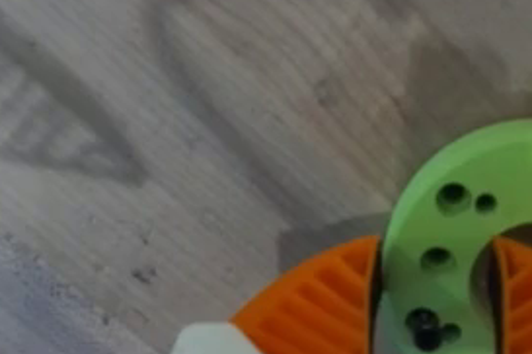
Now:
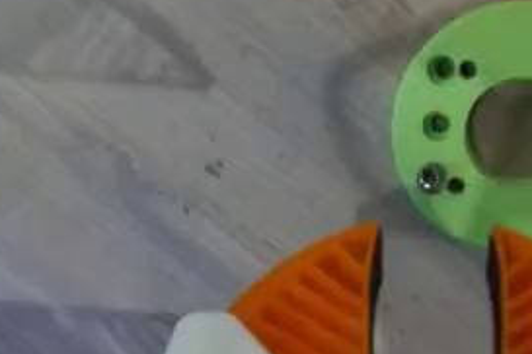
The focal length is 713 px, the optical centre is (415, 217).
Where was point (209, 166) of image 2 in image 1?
[138, 272]
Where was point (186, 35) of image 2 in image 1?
[117, 114]
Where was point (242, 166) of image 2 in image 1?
[181, 277]
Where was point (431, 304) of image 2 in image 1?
out of view
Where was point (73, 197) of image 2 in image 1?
out of view
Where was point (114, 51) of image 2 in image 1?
[18, 122]
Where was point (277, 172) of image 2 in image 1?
[225, 288]
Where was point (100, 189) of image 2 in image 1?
out of view
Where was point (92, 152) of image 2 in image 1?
out of view
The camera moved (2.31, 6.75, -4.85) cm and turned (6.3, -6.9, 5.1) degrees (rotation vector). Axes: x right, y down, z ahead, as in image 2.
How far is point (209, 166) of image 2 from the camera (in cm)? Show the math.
In image 1: (138, 272)
Lens distortion: small
Without the rotation = (138, 272) rotated by (-6.3, 6.9, -5.1) degrees = (238, 369)
Parallax in y = 369 - 166 = 203 px
Pixels from centre = 369 - 217 = 152 px
Depth = (focal length × move down - pixels from centre × move ahead) / parallax = (713 × 6.75 - 152 × (-4.85)) / 203 = (4812.75 - (-737.2)) / 203 = 5549.95 / 203 = 27.3 cm
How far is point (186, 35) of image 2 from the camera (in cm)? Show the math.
In image 1: (117, 114)
Lens distortion: small
Without the rotation = (117, 114) rotated by (-6.3, 6.9, -5.1) degrees = (211, 217)
Parallax in y = 217 - 35 = 182 px
Pixels from centre = 217 - 217 = 0 px
Depth = (focal length × move down - pixels from centre × move ahead) / parallax = (713 × 6.75 - 0 × (-4.85)) / 182 = (4812.75 - 0) / 182 = 4812.75 / 182 = 26.4 cm
